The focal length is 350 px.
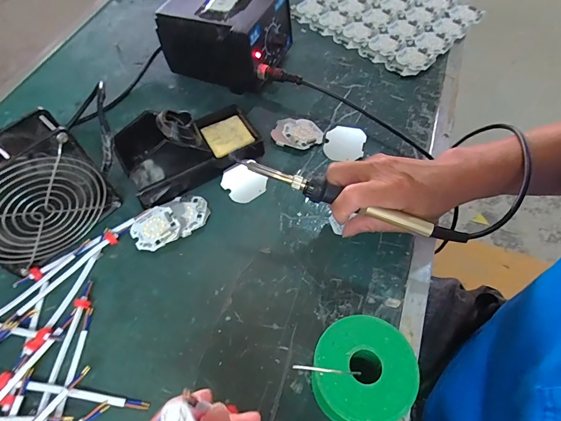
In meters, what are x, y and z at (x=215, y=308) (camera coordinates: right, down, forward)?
(-0.061, 0.092, 0.325)

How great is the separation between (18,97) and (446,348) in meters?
0.643

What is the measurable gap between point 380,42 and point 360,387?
0.464 m

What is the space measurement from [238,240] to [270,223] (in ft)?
0.125

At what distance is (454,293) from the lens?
1.442ft

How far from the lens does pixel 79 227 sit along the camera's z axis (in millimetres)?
350

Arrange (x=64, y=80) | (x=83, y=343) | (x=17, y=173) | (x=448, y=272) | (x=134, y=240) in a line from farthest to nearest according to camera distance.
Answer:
(x=448, y=272)
(x=64, y=80)
(x=134, y=240)
(x=83, y=343)
(x=17, y=173)

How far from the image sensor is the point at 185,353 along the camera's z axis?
1.002 ft

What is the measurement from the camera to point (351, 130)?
416 mm

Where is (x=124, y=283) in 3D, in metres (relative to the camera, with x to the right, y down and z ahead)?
(-0.151, 0.071, 0.335)

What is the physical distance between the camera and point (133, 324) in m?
0.318

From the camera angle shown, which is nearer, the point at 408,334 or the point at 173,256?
the point at 408,334

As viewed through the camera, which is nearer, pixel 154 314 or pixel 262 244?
pixel 154 314

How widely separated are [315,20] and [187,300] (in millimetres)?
461

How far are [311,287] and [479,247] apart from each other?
1.060 meters

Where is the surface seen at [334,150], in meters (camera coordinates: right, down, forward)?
(0.064, -0.071, 0.413)

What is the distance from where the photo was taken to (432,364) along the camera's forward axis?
39.8 cm

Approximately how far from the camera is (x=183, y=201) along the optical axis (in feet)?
1.242

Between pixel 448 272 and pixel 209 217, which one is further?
pixel 448 272

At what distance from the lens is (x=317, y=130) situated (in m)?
0.433

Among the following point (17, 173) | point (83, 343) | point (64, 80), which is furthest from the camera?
point (64, 80)

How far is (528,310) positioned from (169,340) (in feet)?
0.972

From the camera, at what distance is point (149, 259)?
347 millimetres
